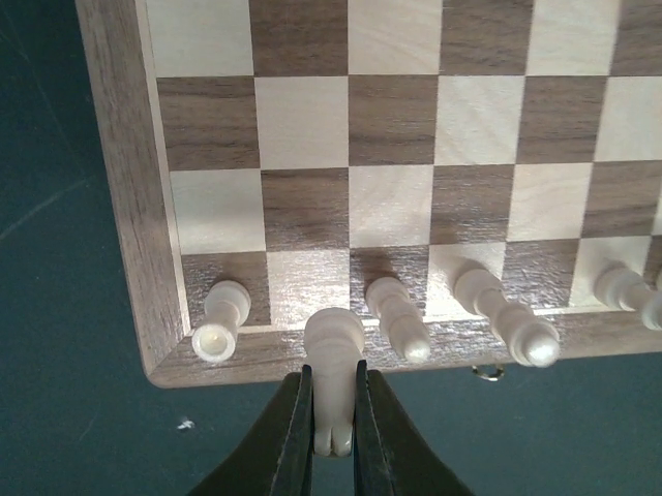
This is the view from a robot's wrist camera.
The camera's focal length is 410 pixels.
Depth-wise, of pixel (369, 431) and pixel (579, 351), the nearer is pixel (369, 431).
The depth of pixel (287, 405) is 0.071m.
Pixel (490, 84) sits 0.138m from the camera.
